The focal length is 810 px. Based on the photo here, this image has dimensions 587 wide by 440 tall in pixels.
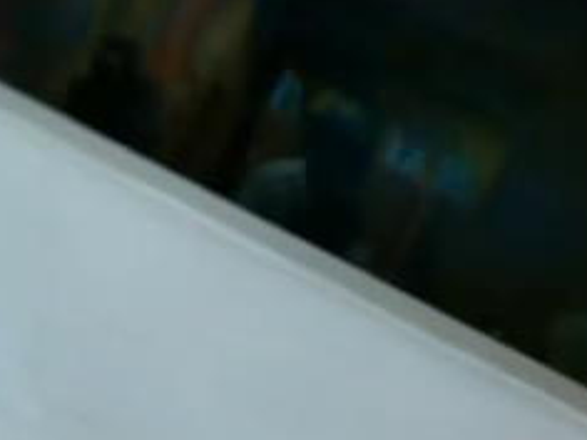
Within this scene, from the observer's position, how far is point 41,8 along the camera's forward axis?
2.638ft

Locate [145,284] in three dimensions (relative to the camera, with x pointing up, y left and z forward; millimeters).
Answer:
(-58, 134, 718)

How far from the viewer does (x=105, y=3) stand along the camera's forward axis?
0.802 m

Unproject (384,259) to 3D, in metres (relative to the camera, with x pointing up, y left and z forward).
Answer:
(-0.039, -0.084, 0.778)

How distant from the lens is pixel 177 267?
717 mm

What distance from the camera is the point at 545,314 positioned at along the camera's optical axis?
77.6cm

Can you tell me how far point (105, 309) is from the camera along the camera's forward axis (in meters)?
0.718

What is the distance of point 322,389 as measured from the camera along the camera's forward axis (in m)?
0.715

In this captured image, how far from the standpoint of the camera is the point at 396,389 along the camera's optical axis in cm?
71.4

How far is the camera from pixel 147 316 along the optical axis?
718 millimetres

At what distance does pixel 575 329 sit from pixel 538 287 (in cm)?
5.3

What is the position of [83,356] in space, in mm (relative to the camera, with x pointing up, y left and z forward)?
(-125, 192, 719)

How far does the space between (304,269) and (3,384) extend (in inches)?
11.72

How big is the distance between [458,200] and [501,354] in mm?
151

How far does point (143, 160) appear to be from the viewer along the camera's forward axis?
0.734 metres
